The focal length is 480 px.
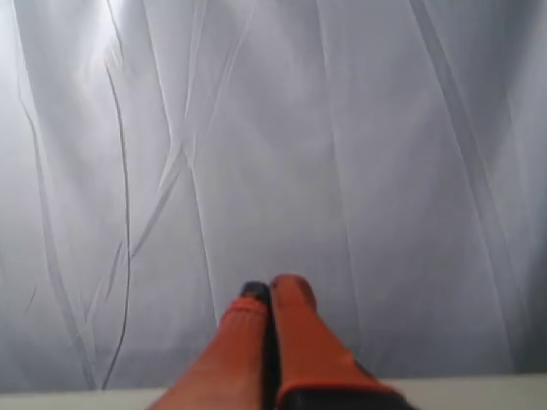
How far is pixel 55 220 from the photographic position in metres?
0.886

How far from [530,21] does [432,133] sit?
0.199 m

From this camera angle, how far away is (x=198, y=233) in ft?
2.726

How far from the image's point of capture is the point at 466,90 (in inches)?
28.05

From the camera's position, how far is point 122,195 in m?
0.850

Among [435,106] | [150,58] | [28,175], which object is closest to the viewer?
[435,106]

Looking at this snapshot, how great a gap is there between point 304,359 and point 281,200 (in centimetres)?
71.2

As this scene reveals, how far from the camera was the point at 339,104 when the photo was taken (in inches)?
29.50

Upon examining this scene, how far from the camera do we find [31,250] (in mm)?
905

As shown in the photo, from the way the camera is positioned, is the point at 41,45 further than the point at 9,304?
No

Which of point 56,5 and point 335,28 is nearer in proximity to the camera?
point 335,28

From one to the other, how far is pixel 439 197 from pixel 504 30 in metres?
0.258

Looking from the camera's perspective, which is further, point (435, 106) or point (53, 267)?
point (53, 267)

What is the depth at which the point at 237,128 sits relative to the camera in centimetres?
78.7

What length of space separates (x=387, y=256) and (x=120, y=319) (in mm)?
496

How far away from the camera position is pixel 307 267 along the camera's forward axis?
800mm

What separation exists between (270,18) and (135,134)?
0.995ft

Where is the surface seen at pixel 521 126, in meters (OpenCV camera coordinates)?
(0.361, -0.115, 0.704)

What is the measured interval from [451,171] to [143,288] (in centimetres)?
56.2

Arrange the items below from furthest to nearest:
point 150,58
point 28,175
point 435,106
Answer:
point 28,175, point 150,58, point 435,106

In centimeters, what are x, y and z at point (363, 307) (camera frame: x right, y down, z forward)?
(14.7, 16.8, 79.1)

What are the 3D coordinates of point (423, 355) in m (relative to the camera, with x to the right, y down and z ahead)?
(0.239, 0.240, 0.780)

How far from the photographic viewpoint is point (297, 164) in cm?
77.7
